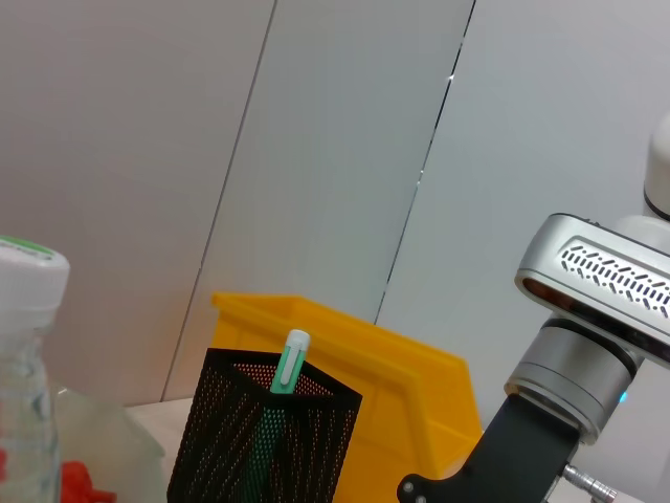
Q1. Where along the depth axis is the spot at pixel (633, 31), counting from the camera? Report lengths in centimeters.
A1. 81.1 cm

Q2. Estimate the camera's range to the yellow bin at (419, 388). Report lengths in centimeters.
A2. 44.1 cm

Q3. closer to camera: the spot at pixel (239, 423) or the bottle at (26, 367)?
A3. The bottle at (26, 367)

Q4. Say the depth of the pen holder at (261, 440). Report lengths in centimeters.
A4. 34.7 cm

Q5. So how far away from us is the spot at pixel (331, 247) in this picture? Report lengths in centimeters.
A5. 77.6 cm

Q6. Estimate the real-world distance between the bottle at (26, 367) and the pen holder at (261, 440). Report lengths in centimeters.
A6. 20.1 cm

